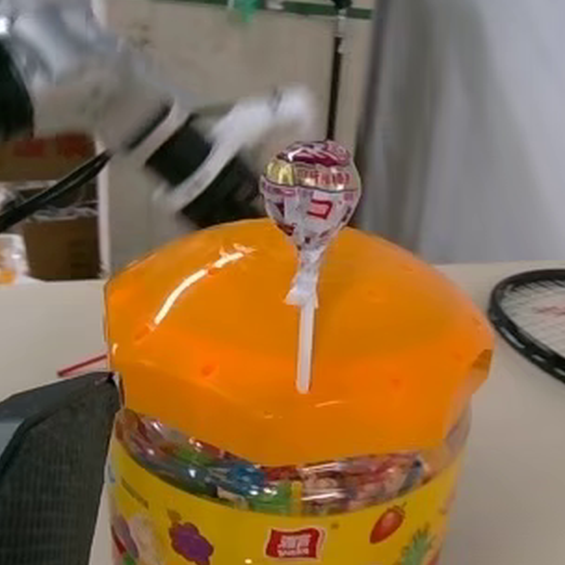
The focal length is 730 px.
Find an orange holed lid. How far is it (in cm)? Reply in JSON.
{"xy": [201, 326], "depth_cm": 23.2}
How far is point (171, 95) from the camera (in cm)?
41.4
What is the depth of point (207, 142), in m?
0.424
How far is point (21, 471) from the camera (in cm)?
7.0
